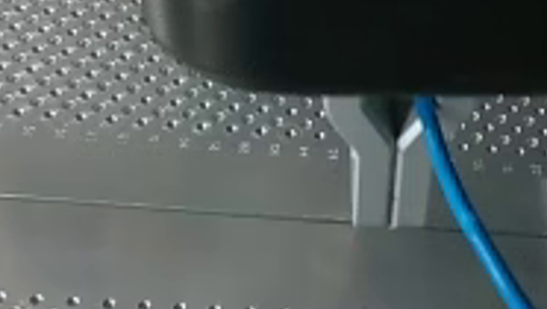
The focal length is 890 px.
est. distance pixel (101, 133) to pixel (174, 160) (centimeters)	5.3
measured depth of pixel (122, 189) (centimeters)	56.5
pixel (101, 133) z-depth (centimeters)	59.3
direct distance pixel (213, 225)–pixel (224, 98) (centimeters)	10.8
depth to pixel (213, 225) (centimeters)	55.3
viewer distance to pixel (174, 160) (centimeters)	58.3
